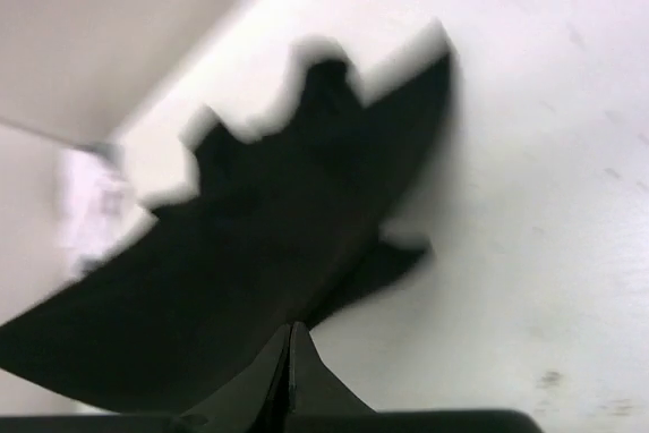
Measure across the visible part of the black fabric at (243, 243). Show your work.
Real span ≈ 39.1 cm
Edge pixels: (61, 394), (450, 75)
Span in pixels = √((450 - 61)² + (394 - 75)²) = 503 px
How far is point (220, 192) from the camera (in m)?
0.45
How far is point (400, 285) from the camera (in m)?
0.30
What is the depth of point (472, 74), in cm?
28.4
